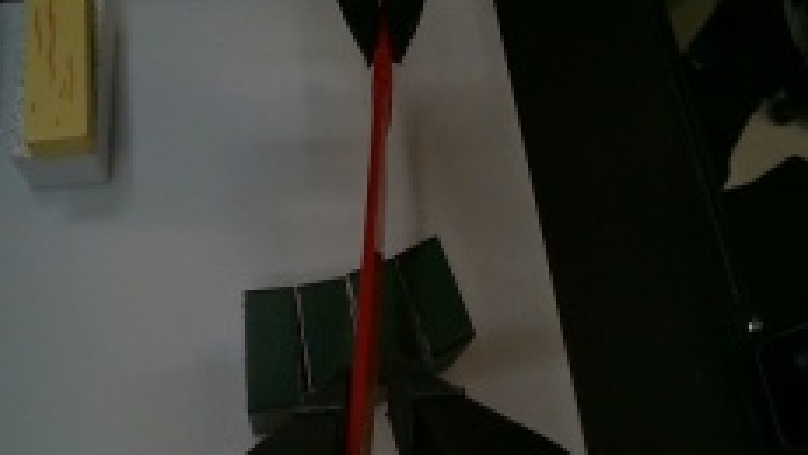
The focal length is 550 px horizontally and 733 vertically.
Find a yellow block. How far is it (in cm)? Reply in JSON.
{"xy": [61, 92], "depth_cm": 25.6}
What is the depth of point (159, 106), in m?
0.293
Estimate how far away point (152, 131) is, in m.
0.289
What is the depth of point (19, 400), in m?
0.248
